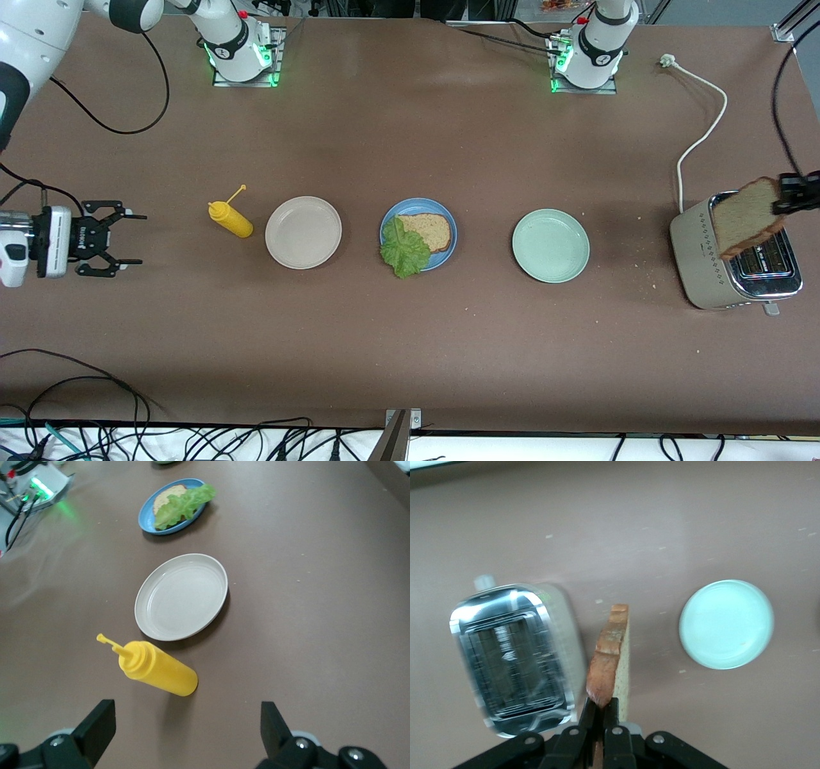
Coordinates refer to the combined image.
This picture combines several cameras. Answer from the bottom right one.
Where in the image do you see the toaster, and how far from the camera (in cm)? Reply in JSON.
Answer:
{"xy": [512, 660], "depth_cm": 39.6}

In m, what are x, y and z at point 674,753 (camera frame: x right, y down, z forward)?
(0.023, 0.054, 0.099)

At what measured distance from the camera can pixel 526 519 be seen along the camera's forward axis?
0.535 meters

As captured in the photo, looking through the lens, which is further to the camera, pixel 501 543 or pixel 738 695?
pixel 738 695

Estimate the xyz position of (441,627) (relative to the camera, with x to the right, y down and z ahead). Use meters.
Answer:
(-0.409, 0.023, 0.573)

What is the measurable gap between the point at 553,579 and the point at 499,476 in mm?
244

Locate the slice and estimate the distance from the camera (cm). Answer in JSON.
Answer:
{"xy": [613, 660], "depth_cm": 16.3}

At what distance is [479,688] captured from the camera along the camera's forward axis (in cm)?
39.8

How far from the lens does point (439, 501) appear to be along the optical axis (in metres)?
0.534

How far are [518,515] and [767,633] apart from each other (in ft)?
1.985

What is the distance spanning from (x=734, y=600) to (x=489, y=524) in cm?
56.2

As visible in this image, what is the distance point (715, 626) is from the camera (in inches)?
21.84

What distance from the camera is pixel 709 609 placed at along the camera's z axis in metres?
0.550

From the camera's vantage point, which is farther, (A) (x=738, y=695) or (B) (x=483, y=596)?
(A) (x=738, y=695)

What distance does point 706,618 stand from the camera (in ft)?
1.813

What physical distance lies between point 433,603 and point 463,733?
1.079 feet

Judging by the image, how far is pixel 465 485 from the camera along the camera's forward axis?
0.528 meters

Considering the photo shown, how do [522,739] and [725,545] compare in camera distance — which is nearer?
[522,739]

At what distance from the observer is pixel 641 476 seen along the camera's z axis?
1.702 ft
